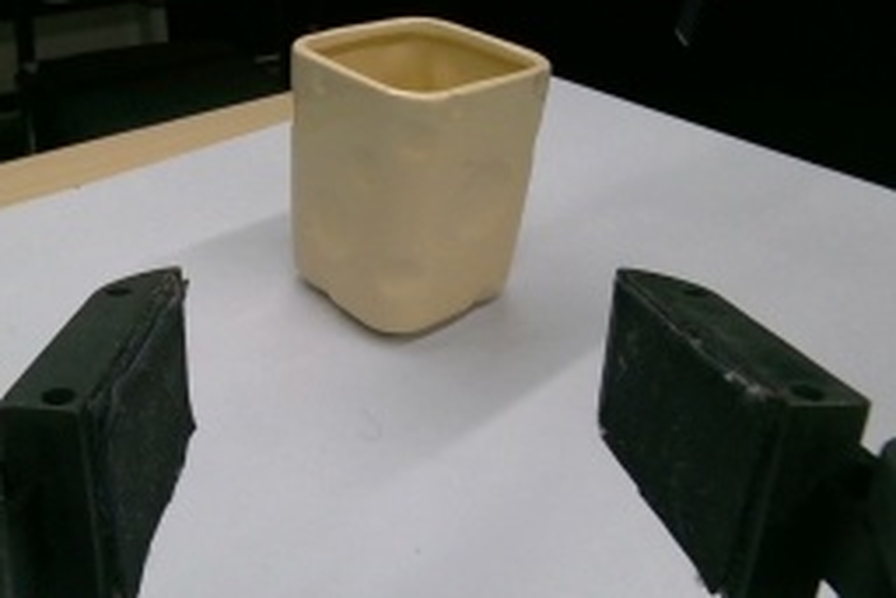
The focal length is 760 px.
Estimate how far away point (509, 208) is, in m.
0.315
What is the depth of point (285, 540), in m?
0.243
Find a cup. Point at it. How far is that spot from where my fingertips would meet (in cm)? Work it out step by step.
Where the fingertips would meet: pixel (417, 339), depth ≈ 11.2 cm
Cup: pixel (393, 211), depth ≈ 28.6 cm
Forward = object depth - fingertip depth = 28.6 - 11.2 = 17.4 cm
Right of the fingertips ≈ 0.7 cm
Down from the fingertips ≈ -4.5 cm
Straight-line distance = √(forward² + right² + down²) = √(17.4² + 0.7² + (-4.5)²) = 18.0 cm
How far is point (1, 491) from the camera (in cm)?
6.9
